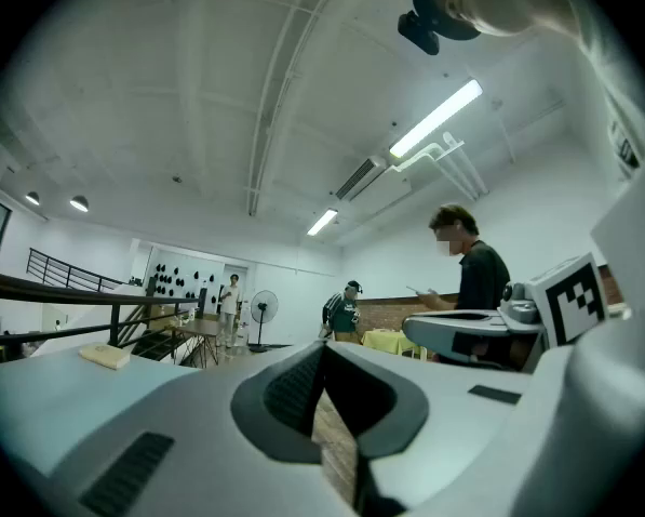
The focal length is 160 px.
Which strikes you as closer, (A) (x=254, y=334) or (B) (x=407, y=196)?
(B) (x=407, y=196)

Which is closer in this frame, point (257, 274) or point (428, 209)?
point (428, 209)

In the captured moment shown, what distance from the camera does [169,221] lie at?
307.0 centimetres

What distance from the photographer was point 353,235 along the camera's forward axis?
14.081ft

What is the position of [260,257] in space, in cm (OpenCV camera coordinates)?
(-157.6, -1.6, 402.1)

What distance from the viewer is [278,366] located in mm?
70

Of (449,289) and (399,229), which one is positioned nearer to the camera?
(449,289)

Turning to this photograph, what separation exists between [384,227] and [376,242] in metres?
0.389

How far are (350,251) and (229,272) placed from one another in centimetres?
415.7

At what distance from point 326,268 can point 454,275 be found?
3.279 m

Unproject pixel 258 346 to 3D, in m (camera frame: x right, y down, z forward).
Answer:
(-1.529, 2.124, 3.489)

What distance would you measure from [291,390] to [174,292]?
654.5 centimetres

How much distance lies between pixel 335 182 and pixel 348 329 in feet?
8.429

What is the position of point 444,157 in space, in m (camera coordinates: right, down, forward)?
(1.325, -1.099, 1.368)

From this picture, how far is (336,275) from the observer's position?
4.859m

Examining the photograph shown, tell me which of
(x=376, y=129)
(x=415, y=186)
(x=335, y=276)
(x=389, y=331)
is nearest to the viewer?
(x=376, y=129)

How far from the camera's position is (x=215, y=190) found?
344.7 centimetres

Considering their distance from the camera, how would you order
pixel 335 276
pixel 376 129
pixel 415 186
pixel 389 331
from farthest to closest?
pixel 335 276, pixel 389 331, pixel 415 186, pixel 376 129

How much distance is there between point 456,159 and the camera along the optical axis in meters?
1.545

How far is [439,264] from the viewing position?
2.283 meters

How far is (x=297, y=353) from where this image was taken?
8.6 centimetres

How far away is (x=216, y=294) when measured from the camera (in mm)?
4947

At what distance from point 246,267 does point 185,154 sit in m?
3.909
